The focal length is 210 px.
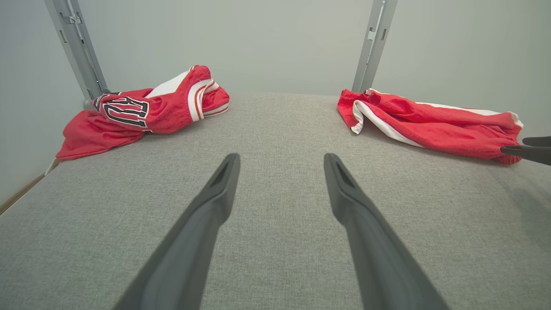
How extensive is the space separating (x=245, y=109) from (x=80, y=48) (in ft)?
2.318

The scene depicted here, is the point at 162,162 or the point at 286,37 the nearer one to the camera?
the point at 162,162

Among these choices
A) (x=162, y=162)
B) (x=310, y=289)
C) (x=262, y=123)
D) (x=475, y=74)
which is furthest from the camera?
(x=475, y=74)

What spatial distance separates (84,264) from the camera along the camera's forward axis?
0.591 ft

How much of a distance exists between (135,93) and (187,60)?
0.455m

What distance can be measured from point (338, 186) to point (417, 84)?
0.912 metres

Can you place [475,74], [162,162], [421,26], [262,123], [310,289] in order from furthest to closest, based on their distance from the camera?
1. [475,74]
2. [421,26]
3. [262,123]
4. [162,162]
5. [310,289]

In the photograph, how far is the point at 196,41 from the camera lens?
721 mm

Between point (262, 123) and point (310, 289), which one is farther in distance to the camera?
point (262, 123)

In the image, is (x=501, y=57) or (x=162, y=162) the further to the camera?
(x=501, y=57)

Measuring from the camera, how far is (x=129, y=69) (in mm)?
773

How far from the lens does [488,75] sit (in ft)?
2.484

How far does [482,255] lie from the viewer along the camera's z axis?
0.201 meters

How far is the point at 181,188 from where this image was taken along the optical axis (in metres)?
0.245

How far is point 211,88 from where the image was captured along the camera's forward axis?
38.3 centimetres

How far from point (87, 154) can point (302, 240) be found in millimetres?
320

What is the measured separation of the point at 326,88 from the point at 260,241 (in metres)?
0.718

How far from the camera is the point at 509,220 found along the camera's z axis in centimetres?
22.9

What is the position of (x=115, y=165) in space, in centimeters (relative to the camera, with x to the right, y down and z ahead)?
(-21.3, 2.2, 27.5)

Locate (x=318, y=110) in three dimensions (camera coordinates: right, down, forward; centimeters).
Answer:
(8.7, -7.6, 41.9)

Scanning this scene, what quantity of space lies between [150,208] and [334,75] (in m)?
0.742

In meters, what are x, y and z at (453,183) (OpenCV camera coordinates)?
(0.233, 0.045, 0.267)

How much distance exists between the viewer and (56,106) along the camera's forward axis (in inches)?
23.05
